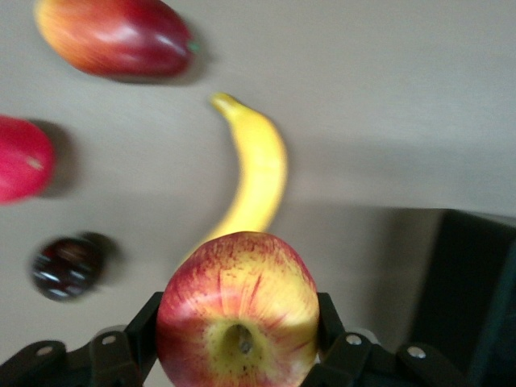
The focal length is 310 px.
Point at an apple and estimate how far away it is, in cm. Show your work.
Location: (237, 322)
Edges: (158, 309), (318, 309)
Span in pixels = 318 - 158 = 160 px
True span ≈ 6.6 cm
Distance = focal length * true span / span in pixels = 310 * 6.6 / 160 = 12.8 cm
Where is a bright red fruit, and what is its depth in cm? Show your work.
Location: (26, 147)
Edges: (27, 121), (27, 197)
Span in pixels = 197 - 121 = 76 px
True span ≈ 6.4 cm
Distance = focal length * true span / span in pixels = 310 * 6.4 / 76 = 26.1 cm
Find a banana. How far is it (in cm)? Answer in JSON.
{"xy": [256, 139], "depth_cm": 26.4}
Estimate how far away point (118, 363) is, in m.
0.093
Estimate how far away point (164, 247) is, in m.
0.320
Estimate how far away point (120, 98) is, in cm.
28.9
